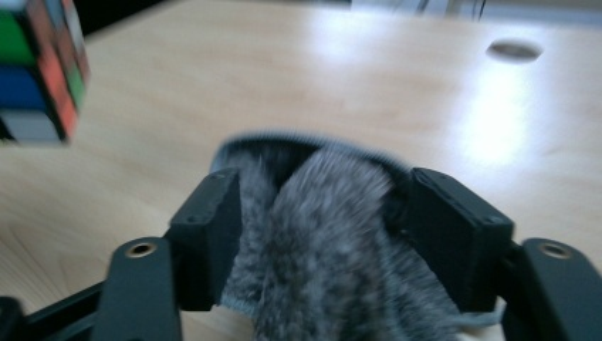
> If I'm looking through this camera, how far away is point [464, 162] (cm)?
~22.3 centimeters
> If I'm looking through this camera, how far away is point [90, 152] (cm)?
~27.1 centimeters
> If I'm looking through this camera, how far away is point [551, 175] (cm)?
~20.9 centimeters
